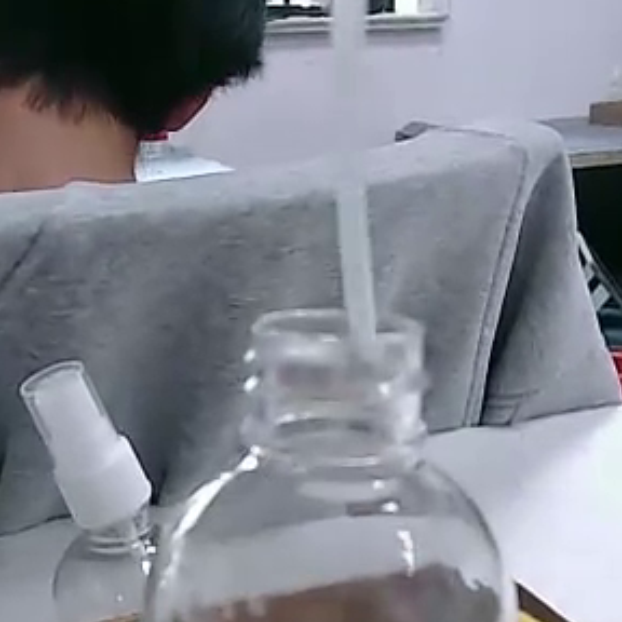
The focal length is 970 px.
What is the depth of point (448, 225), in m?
0.435
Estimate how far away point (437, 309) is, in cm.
47.5
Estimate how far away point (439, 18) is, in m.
2.251
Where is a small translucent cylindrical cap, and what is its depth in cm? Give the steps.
Pixel: (100, 476)
Edges: (50, 367), (120, 520)
Size in pixels = √((120 - 50)² + (520 - 367)²) = 168 px
Physical size ≈ 4.6 cm
Distance from the camera = focal length × physical size / size in pixels = 970 × 4.6 / 168 = 26.6 cm
